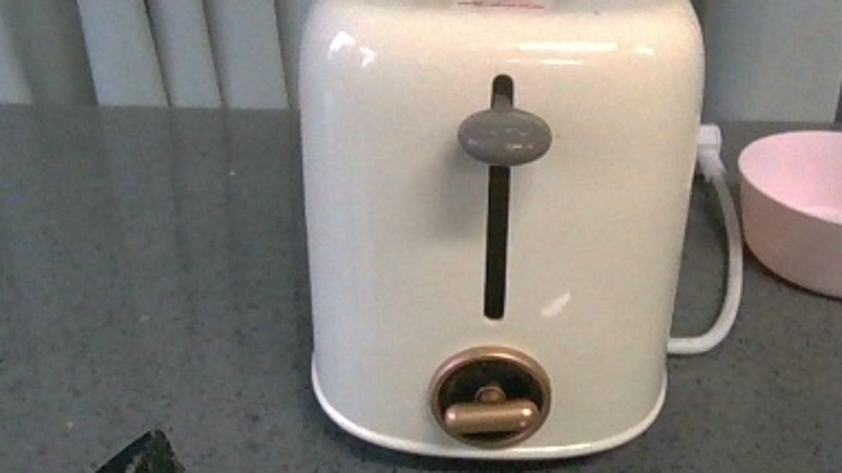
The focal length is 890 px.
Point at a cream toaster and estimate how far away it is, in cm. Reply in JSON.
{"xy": [500, 124], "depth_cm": 21.6}
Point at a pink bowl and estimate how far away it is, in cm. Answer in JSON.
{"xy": [838, 246], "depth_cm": 38.9}
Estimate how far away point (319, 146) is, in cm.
25.6
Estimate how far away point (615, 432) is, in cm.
29.2
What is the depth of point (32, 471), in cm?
30.3
